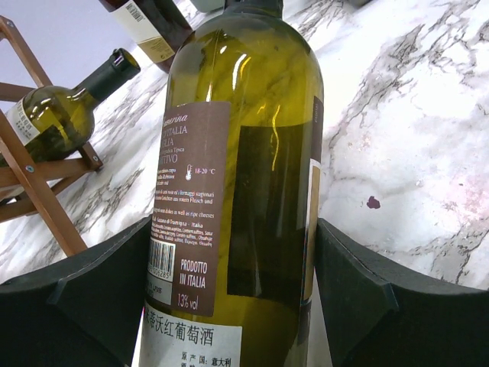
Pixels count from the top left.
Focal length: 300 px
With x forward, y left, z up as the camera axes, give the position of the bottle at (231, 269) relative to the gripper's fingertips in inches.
(-1.8, -0.1, -0.4)
